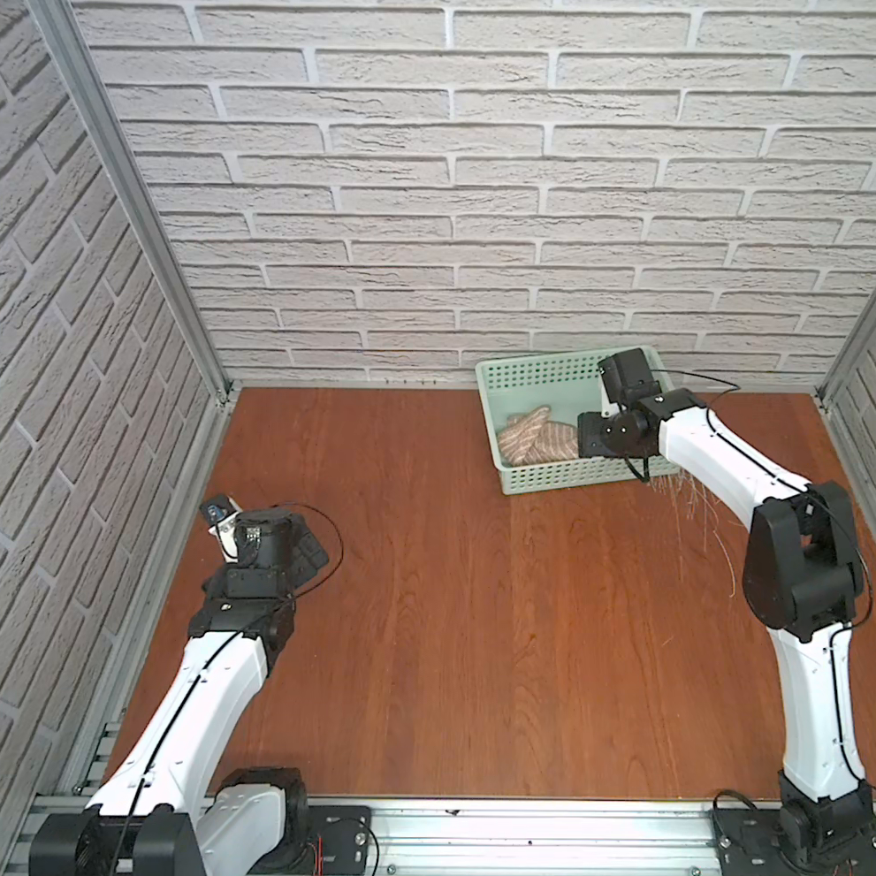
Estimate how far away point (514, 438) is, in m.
1.112
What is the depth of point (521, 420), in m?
1.135
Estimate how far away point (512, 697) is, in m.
0.871
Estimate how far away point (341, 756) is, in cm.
82.0
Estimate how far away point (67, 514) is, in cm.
82.7
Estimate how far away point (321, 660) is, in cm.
89.8
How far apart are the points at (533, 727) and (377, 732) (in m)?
0.204
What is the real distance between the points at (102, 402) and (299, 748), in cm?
54.6
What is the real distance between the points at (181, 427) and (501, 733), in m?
0.764
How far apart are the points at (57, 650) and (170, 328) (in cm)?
54.1
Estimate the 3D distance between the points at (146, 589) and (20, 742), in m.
0.291
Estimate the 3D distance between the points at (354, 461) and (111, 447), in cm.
36.7
